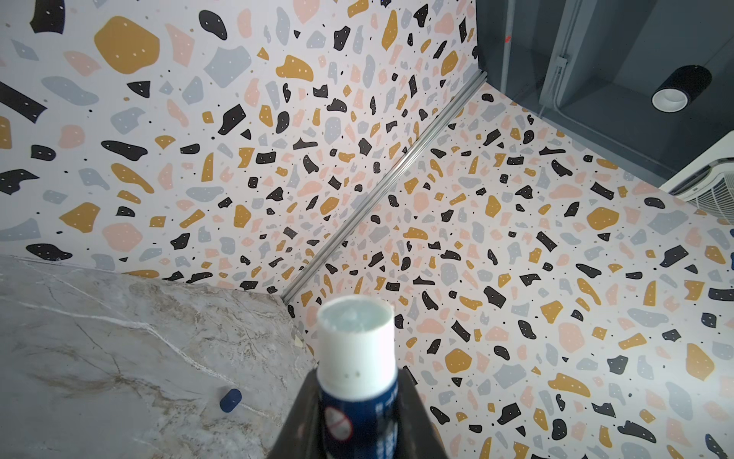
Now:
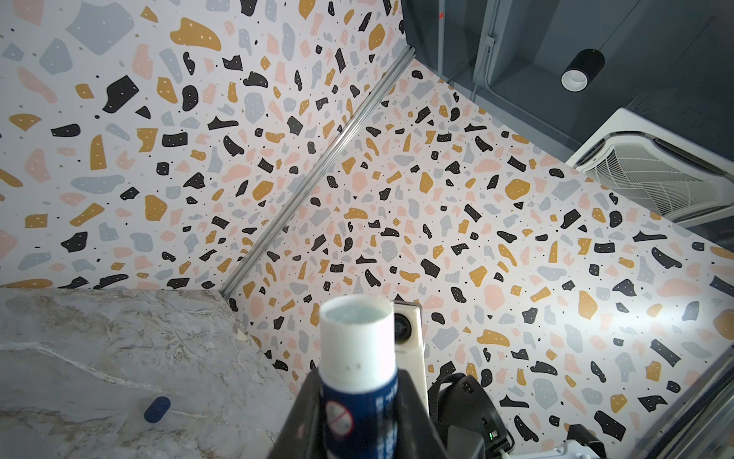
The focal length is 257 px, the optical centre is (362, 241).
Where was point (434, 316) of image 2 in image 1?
[497, 349]
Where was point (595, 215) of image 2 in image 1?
[709, 254]
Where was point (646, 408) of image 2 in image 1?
out of view
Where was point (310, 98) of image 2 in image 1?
[381, 122]
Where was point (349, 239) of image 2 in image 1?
[407, 258]
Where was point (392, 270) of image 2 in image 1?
[452, 294]
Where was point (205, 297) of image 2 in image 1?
[269, 301]
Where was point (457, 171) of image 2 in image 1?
[529, 196]
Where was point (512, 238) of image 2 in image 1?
[595, 272]
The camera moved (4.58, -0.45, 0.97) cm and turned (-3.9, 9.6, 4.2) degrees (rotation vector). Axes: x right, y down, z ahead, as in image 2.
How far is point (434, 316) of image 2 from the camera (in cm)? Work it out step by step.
Match in image 1: (497, 349)
Lens distortion: small, but non-square pixels can throw off triangulation
Depth by eye ≈ 70.8 cm
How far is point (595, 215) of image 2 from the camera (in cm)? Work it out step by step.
Match in image 1: (709, 254)
Lens distortion: small
Corrected for the turn = (709, 254) rotated by (3.9, -9.6, -4.2) degrees = (609, 216)
Disparity in x = 609 − 595 = 14 px
Pixels from centre = 609 − 362 = 247 px
Depth = (focal length × move right − pixels from centre × move ahead) ÷ disparity = (257 × 4.58 − 247 × 0.97) ÷ 14 = (1177.06 − 239.59) ÷ 14 = 937.47 ÷ 14 = 67.0 cm
